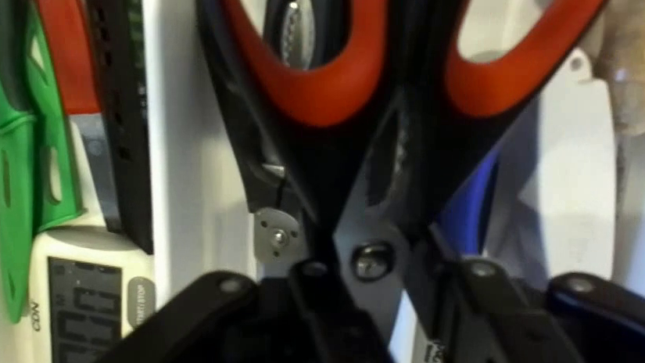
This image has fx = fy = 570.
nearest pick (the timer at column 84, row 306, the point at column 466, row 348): The point at column 466, row 348
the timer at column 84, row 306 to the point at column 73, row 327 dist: 1.3 cm
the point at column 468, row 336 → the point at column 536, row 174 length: 10.6 cm
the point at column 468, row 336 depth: 11.5 cm
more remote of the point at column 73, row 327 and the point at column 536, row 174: The point at column 73, row 327
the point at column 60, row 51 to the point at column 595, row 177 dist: 20.2 cm
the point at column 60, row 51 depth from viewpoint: 21.6 cm
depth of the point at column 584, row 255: 21.8 cm
